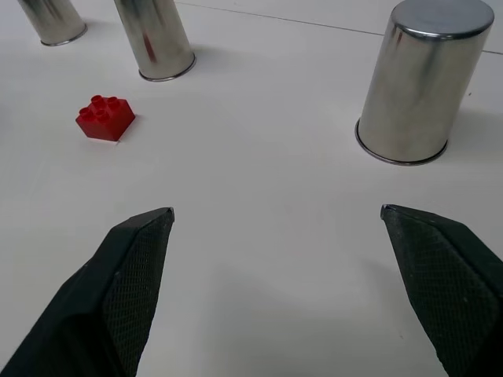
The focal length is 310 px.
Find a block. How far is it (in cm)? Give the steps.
Position in the image: (105, 118)
Opposite edges: (89, 137), (119, 99)
Size in pixels = √((119 − 89)² + (137 − 99)²) = 48 px
Real size ≈ 3.9 cm
Depth = focal length × real size / size in pixels = 310 × 3.9 / 48 = 25.2 cm
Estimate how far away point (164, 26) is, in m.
0.26
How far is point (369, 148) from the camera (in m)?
0.20
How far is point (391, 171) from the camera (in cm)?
19.2
